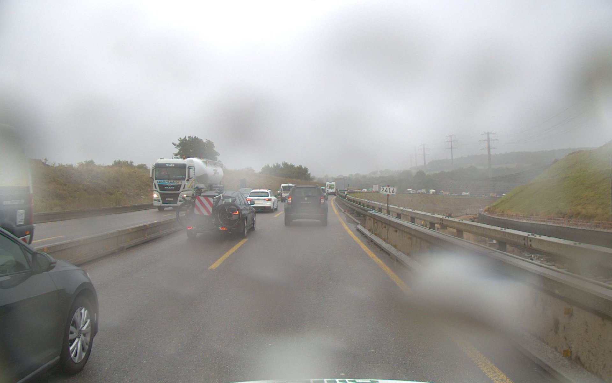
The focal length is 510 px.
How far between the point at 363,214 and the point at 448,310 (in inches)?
392

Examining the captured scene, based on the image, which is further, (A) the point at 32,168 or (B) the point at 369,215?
(B) the point at 369,215

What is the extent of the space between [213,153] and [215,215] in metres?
1.72

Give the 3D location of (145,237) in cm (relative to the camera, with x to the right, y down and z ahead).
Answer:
(-446, 127, 1388)

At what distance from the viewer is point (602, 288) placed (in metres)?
4.55

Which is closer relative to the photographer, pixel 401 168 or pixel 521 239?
pixel 521 239

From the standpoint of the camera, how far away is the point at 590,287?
4675mm

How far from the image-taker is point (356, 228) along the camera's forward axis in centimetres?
1686

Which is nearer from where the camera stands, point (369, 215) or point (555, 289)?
point (555, 289)

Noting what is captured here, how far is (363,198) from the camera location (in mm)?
16958

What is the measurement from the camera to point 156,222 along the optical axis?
13.9m

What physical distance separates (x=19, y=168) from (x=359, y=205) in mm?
10197

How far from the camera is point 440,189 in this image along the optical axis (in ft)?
54.3

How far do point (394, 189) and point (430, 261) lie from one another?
8.46 m

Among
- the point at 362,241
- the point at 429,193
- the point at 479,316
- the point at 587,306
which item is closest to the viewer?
the point at 587,306

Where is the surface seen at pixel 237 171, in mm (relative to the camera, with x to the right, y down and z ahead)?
(-2054, -448, 14438)

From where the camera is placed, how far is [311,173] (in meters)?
16.9

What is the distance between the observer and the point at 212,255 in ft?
46.7

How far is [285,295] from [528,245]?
11.1 feet

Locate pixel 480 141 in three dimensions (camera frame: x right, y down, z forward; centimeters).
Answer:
(539, -141, 1637)

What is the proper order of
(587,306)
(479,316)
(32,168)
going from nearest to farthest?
(587,306)
(479,316)
(32,168)

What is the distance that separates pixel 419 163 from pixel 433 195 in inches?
41.6

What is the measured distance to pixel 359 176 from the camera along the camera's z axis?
1694cm
